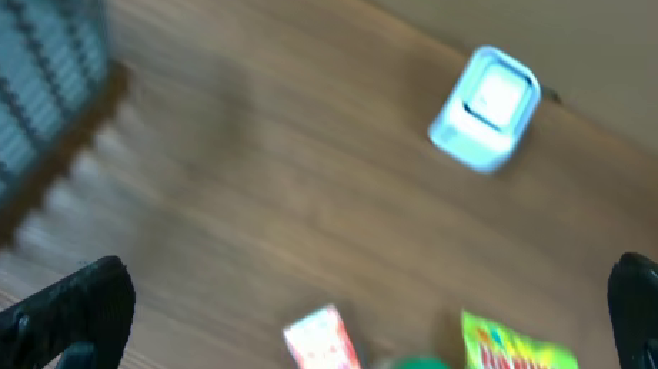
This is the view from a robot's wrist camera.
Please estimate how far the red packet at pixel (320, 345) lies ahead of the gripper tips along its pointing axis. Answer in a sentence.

The along-axis distance from the fingertips to the red packet at pixel (320, 345) works out to 216 mm.

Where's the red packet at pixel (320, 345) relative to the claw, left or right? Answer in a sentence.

Relative to my fingers, the red packet at pixel (320, 345) is on my left.

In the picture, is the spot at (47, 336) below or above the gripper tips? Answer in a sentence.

In the picture, the spot at (47, 336) is below the gripper tips.

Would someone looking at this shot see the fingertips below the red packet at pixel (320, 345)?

No.

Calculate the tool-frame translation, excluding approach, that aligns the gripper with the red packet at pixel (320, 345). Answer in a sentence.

The in-plane displacement from the gripper axis to the red packet at pixel (320, 345) amounts to 49 mm left and 300 mm down.

